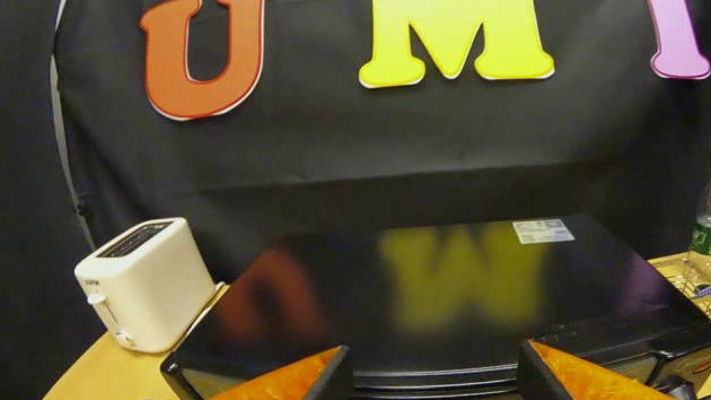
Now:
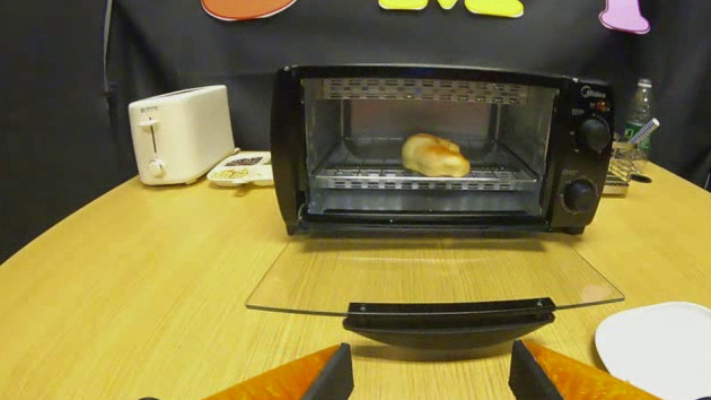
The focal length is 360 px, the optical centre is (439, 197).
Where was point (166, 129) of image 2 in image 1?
[118, 304]
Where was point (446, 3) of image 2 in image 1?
[450, 70]
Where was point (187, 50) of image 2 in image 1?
[144, 161]
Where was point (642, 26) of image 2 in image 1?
[702, 68]
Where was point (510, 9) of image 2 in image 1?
[537, 67]
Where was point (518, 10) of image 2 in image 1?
[547, 67]
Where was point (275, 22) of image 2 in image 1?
[236, 118]
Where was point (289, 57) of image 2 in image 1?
[260, 165]
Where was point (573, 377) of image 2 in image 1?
on the gripper
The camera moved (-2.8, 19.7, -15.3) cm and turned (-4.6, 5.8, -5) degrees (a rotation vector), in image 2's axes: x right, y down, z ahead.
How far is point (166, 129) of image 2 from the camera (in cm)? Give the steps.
Same point in image 1: (118, 304)
Lens distortion: too large to triangulate
Estimated depth ≈ 39.5 cm
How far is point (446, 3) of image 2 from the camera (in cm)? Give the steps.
Same point in image 1: (450, 70)
Lens distortion: too large to triangulate
Estimated depth ≈ 66.9 cm
